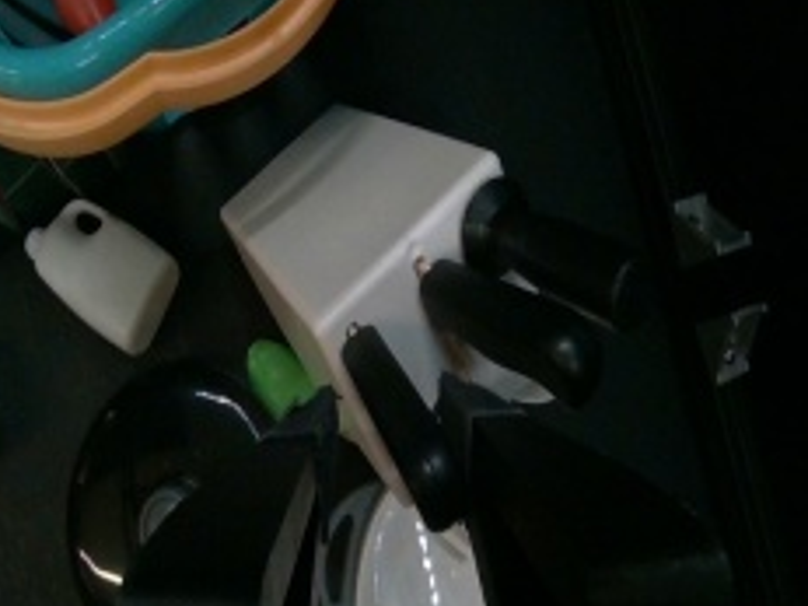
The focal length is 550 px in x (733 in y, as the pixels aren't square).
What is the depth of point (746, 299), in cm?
27.8
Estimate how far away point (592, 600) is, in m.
0.071
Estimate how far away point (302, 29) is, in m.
0.182
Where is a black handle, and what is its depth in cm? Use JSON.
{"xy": [543, 341], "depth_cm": 12.9}
